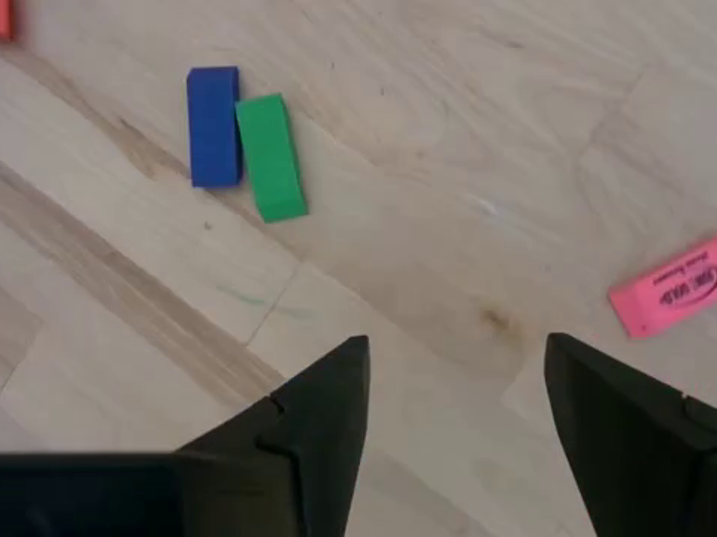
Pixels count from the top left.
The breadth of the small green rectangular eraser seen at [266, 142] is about 0.021 meters.
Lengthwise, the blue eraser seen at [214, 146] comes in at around 0.049 meters.
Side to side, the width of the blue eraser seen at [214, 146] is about 0.019 meters.
